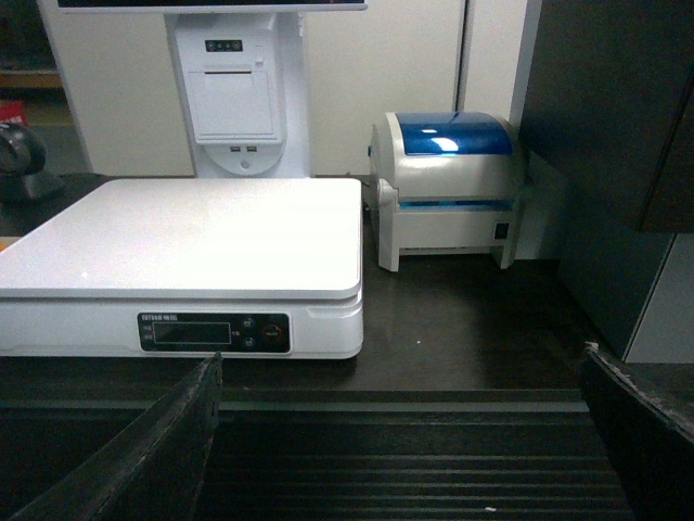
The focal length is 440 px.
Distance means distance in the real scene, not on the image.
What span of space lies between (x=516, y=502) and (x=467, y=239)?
292 mm

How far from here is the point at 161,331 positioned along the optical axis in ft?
1.213

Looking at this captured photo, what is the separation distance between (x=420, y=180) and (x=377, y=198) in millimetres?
56

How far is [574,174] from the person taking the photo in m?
0.386

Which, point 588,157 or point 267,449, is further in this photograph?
point 267,449

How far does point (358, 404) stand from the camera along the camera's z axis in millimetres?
388

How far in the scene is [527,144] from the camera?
493 millimetres

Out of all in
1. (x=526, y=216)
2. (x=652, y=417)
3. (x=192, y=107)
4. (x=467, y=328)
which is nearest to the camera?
(x=652, y=417)

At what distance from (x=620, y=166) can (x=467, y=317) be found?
8.60 inches

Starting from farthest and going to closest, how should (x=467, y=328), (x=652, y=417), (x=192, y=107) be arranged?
1. (x=192, y=107)
2. (x=467, y=328)
3. (x=652, y=417)

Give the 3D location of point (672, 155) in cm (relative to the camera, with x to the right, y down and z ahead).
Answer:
(19.4, -7.0, 26.5)

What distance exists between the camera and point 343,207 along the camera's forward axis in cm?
51.3

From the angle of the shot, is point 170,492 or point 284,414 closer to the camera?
point 170,492

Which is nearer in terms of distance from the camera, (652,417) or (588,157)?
(652,417)

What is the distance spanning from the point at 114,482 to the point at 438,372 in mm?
360

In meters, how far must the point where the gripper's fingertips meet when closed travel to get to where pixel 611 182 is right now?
0.298

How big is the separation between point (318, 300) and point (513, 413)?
0.211m

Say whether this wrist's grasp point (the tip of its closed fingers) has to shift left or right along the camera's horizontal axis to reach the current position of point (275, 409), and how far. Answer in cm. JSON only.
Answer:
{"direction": "left", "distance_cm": 7.9}

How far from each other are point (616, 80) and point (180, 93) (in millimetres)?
543

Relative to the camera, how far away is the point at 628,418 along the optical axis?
0.081 metres

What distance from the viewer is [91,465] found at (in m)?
0.069

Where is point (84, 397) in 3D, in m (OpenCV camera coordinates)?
(-0.240, 0.113, 0.384)

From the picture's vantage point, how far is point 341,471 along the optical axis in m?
0.427

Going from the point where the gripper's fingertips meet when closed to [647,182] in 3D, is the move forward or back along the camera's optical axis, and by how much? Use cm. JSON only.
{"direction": "forward", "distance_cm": 17.8}

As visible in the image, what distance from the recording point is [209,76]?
22.35 inches

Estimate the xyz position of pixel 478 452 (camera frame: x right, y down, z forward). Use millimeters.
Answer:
(119, 176, 420)

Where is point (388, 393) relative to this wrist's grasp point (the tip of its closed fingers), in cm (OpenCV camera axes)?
(2.1, 8.5, 28.2)
